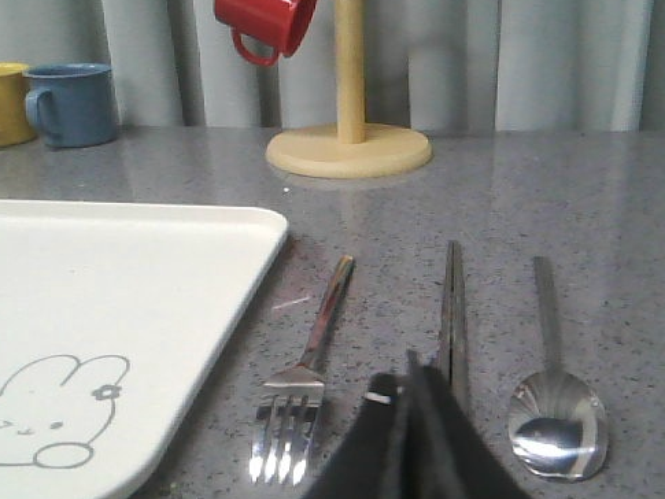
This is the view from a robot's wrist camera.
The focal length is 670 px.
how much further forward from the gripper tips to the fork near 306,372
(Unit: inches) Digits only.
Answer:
5.4
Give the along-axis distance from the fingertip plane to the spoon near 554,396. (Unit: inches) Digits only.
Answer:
5.2
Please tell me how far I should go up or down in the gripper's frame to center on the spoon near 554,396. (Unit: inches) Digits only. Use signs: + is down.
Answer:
3.3
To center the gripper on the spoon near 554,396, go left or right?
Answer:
right
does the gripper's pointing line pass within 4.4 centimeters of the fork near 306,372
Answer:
no
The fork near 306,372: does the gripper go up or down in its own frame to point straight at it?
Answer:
down
